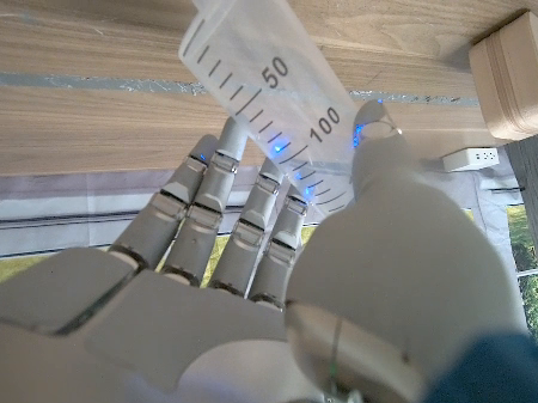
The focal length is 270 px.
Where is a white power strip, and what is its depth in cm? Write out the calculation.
Position in the image: (471, 159)
Opposite edges: (444, 162), (497, 156)
Apparent size = sqrt((497 - 444)^2 + (162 - 156)^2) = 53 px
Physical size ≈ 15.3 cm
Depth = focal length * physical size / apparent size = 270 * 15.3 / 53 = 77.9 cm
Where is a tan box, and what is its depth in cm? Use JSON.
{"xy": [527, 101], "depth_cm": 25.2}
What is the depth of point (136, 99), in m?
0.290
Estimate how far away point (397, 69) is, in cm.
31.8
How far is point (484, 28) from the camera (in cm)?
27.0
